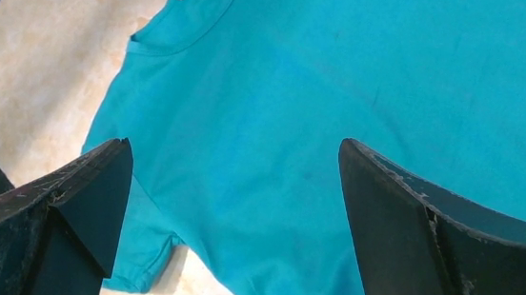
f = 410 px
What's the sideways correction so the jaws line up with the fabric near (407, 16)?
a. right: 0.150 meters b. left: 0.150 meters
a
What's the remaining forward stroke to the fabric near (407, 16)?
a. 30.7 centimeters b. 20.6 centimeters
b
